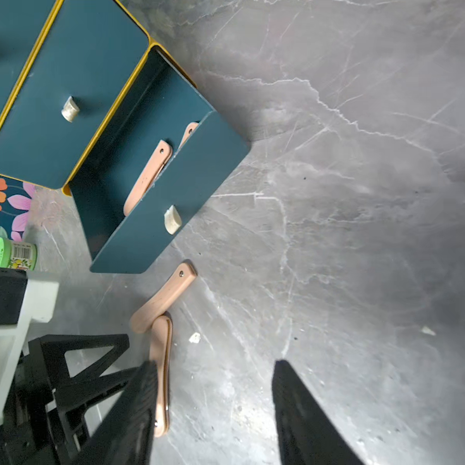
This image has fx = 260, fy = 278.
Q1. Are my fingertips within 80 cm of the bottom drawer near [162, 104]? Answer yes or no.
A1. Yes

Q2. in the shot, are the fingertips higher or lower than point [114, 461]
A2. Higher

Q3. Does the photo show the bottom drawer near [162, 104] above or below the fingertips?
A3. Above

